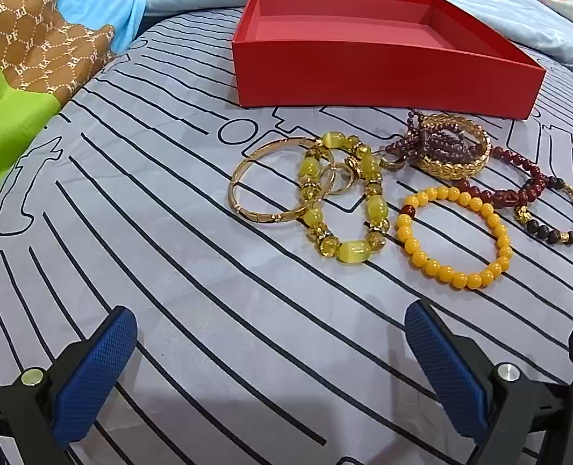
- farther of the point at (35, 266) and the point at (51, 345): the point at (35, 266)
- farther of the point at (313, 406) and the point at (290, 189): the point at (290, 189)
- farther of the point at (428, 433) and the point at (144, 114): the point at (144, 114)
- the point at (409, 421) camera distance: 0.103m
- est. distance the point at (144, 114) to the point at (51, 345): 0.175m
